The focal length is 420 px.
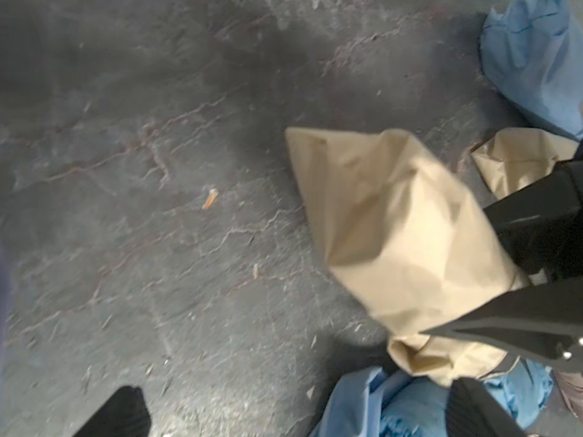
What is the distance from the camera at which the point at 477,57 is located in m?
0.299

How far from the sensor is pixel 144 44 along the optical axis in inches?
5.81

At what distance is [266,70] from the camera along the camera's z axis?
183 mm

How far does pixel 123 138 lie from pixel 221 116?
0.041 m

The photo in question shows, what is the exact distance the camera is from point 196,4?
0.158 meters

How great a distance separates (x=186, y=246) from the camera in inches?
6.61

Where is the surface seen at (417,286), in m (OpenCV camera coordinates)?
(0.042, 0.020, 0.141)

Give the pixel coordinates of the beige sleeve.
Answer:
(400, 232)

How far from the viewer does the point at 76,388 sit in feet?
0.485

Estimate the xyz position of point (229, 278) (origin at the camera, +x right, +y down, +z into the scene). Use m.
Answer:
(-0.027, 0.023, 0.182)

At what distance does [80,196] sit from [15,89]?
0.121ft

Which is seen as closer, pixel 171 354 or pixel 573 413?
pixel 171 354

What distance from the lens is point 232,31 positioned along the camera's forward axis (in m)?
0.170

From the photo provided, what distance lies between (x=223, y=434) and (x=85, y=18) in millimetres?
164

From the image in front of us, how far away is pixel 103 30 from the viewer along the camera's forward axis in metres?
0.138

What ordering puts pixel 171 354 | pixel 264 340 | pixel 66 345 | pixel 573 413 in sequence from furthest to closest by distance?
pixel 573 413 > pixel 264 340 > pixel 171 354 > pixel 66 345

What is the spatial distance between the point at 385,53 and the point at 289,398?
0.594 feet

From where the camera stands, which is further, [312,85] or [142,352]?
[312,85]
